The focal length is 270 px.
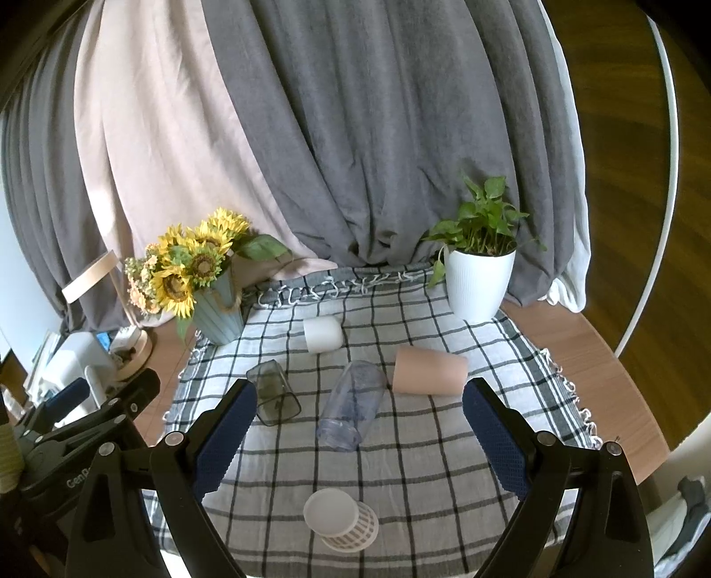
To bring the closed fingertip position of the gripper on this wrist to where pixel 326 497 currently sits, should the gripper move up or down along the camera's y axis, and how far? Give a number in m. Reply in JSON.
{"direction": "down", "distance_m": 0.146}

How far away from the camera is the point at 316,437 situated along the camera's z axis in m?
0.360

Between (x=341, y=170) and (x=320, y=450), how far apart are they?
492 mm

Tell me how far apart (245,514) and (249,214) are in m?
0.551

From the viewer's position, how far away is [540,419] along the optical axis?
0.310 meters

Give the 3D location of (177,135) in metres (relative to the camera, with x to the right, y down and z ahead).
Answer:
(-0.391, -0.364, 0.406)

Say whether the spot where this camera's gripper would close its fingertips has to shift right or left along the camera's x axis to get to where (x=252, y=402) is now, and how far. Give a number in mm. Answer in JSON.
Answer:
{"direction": "left", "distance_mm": 47}

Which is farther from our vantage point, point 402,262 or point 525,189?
point 402,262

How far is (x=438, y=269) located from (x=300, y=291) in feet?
1.084

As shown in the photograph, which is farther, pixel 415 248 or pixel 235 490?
pixel 415 248

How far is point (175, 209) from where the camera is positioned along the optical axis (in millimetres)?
490

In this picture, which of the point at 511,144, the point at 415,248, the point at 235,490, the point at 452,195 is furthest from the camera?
the point at 415,248

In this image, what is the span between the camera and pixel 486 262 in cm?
41.1

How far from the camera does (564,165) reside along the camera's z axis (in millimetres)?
341

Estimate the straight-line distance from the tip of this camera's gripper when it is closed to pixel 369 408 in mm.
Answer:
281

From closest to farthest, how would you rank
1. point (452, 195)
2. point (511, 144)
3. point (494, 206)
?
point (494, 206)
point (511, 144)
point (452, 195)

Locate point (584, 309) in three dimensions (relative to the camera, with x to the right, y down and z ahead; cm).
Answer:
(50.1, 1.0, 46.0)

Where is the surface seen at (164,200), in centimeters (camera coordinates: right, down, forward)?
(-43.6, -23.4, 46.7)

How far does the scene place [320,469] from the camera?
1.038 feet

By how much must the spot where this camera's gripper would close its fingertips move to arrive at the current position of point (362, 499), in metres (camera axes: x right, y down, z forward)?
(0.003, 0.201, 0.147)

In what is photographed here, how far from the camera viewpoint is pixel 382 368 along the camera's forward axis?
450 millimetres

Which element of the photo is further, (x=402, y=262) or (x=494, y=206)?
(x=402, y=262)

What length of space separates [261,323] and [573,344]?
2.179 ft

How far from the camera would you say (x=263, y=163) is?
52.2 centimetres

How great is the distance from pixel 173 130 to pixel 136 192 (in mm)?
164

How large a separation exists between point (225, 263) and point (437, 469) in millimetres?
506

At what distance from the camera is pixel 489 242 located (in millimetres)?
450
